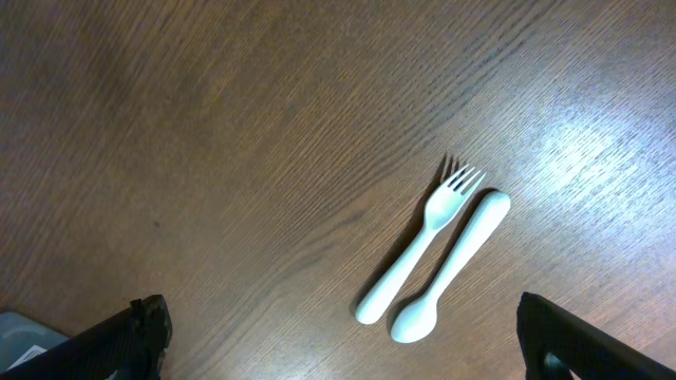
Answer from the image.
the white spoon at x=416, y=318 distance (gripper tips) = 221mm
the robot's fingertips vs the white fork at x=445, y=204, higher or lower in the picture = lower
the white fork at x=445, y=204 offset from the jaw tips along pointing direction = 156mm
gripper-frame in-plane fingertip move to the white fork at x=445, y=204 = right 81mm and down 45mm
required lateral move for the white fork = right
